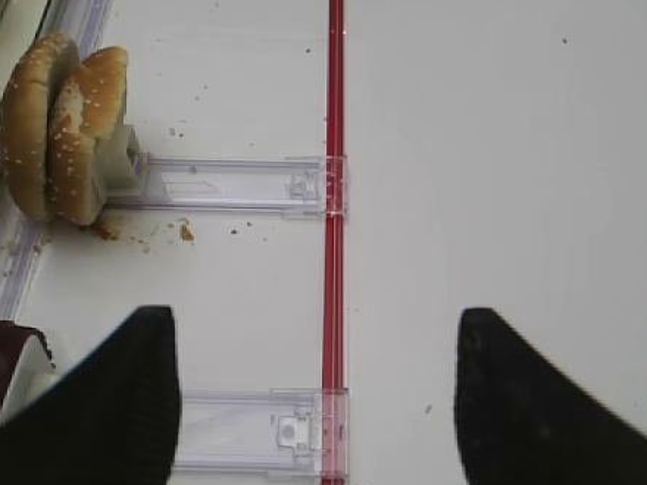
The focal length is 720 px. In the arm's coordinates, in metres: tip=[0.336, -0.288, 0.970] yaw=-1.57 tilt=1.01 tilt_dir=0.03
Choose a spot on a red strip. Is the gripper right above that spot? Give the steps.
Red strip: pixel (335, 202)
Where the gripper would land: below the image
Gap right in the image ~ 0.003 m
Gap up in the image ~ 0.178 m
Image right, in the arm's axes = (cos(yaw), sin(yaw)) = (cos(-1.57), sin(-1.57)) = (0.001, -1.000)
Image up, in the arm's axes = (-sin(yaw), cos(yaw)) = (1.000, 0.001)
Move = gap right * image right + gap up * image up = 0.003 * (0.001, -1.000) + 0.178 * (1.000, 0.001) = (0.178, -0.003) m
Goal = tip + move = (0.336, -0.288) + (0.178, -0.003) = (0.514, -0.291) m
Length of the move = sqrt(0.178**2 + (-0.003)**2) = 0.178 m
Lined up (within 0.02 m)? 0.178 >= 0.02, so no
